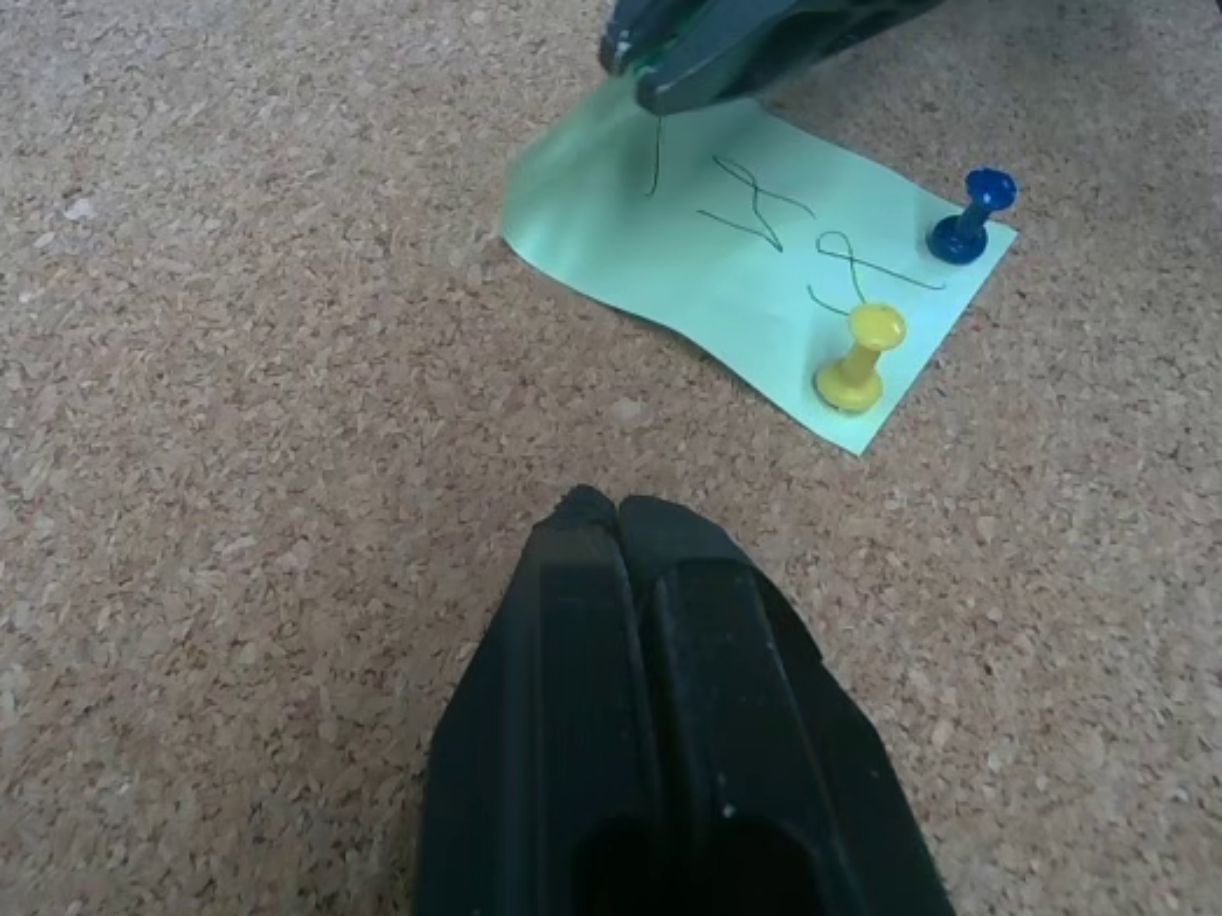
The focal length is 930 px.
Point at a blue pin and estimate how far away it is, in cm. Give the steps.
Position in the image: (973, 213)
Edge pixels: (945, 260), (1001, 173)
Span in the image = √((1001 − 945)² + (260 − 173)²) = 103 px
Actual span ≈ 1.4 cm
Depth = focal length × actual span / span in the image = 930 × 1.4 / 103 = 12.6 cm
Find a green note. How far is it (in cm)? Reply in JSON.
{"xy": [746, 237], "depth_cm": 13.5}
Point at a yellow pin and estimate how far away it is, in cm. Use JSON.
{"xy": [858, 347], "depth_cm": 11.1}
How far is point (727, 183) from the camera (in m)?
0.141
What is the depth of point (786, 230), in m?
0.136
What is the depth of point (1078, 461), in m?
0.115
